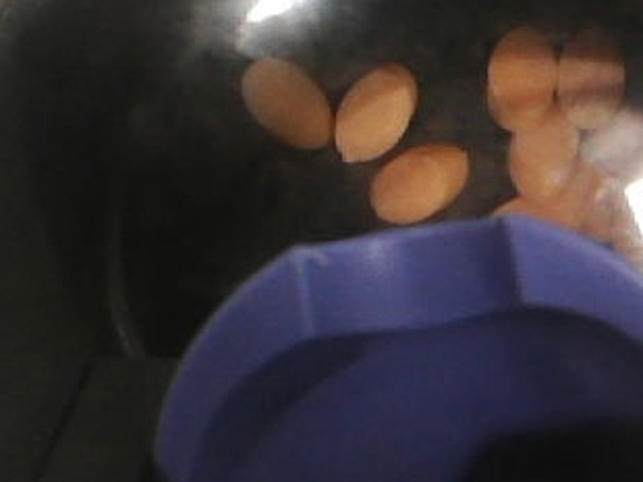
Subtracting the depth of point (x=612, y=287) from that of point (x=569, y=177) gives seven centimetres.
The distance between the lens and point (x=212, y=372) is seven centimetres.
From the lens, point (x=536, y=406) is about seven centimetres away.
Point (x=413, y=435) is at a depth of seven centimetres.
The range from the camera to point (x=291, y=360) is six centimetres.
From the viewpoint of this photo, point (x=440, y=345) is seven centimetres away.
